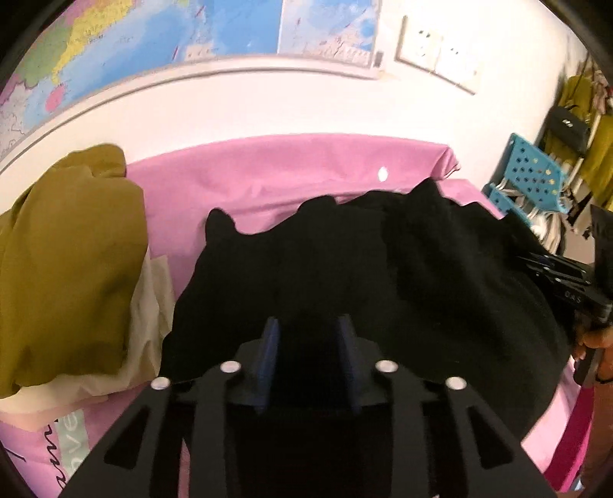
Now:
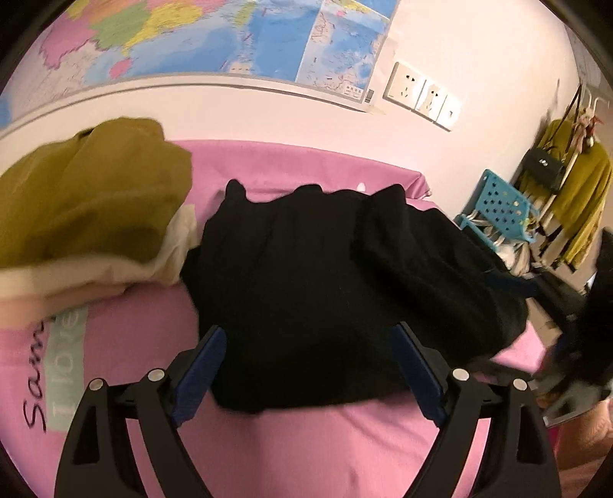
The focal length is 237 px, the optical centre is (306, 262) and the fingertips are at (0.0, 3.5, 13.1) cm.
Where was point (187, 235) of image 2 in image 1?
[158, 315]
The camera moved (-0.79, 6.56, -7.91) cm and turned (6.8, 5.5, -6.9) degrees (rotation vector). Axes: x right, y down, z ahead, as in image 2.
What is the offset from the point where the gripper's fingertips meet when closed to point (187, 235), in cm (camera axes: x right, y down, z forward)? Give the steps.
Match in image 1: (158, 315)
Lens distortion: too large to triangulate
Depth ≈ 20.1 cm
Right of the camera ≈ -11.2 cm
Down from the camera ≈ -2.5 cm
From the fingertips = (right, down, depth) - fingertips = (-11.2, -2.5, 20.1) - (0.0, 3.5, 13.1) = (-11.2, -6.0, 7.0) cm
Would the fingertips close on that exact spot? no
